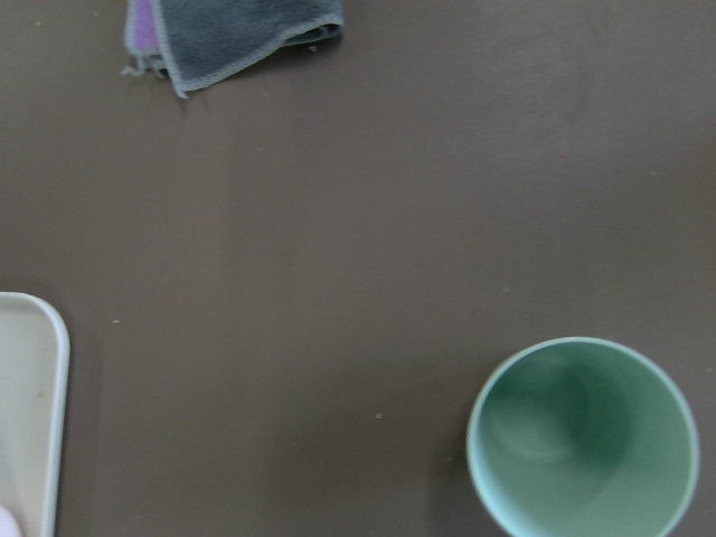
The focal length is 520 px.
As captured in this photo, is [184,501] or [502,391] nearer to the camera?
[502,391]

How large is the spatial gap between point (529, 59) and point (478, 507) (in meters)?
0.23

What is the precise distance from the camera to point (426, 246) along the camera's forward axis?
278 mm

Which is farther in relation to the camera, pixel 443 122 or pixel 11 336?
pixel 11 336

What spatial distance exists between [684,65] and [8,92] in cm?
39.8

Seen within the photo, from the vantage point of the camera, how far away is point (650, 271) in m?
0.26

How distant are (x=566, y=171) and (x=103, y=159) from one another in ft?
0.88

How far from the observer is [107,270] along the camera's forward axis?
309 millimetres

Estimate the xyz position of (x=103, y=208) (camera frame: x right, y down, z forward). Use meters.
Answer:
(-0.155, -0.035, 0.313)

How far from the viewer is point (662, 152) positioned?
260 mm

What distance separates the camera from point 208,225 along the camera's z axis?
300 mm

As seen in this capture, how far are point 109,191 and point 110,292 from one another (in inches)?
2.41

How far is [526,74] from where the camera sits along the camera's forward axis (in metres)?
0.28

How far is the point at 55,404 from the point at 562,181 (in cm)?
31.1

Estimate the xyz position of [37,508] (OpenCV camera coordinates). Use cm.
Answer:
(-19.0, 14.2, 30.3)

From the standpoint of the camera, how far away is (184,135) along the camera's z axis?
307 mm

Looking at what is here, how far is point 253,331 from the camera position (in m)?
0.29

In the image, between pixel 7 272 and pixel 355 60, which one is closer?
pixel 355 60

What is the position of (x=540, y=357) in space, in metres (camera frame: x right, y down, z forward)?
(0.092, 0.046, 0.262)

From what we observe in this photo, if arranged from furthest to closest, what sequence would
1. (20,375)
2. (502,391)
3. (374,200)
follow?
(20,375)
(374,200)
(502,391)

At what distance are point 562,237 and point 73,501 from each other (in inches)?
12.33

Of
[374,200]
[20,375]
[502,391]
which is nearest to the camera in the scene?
[502,391]

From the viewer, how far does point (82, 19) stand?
326mm
